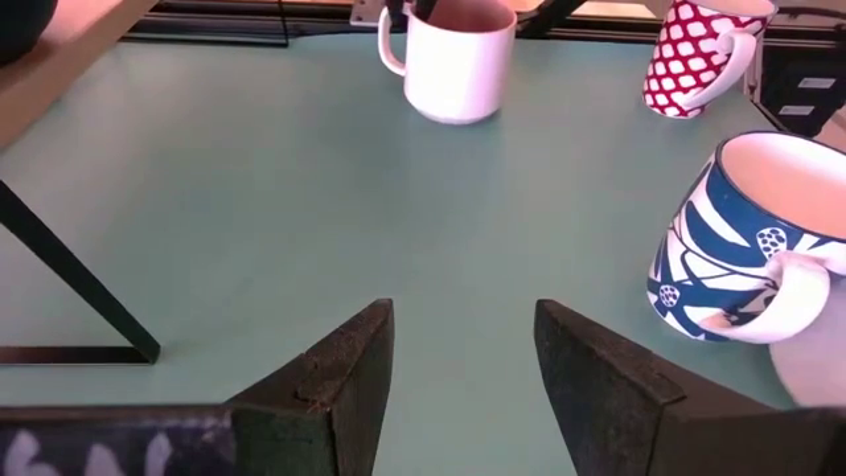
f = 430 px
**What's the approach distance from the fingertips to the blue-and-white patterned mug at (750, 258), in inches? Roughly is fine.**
4 inches

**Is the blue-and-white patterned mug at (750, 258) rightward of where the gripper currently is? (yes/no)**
yes

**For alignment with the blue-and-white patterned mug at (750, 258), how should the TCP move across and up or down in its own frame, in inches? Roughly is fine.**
right by 6 inches, down by 1 inch

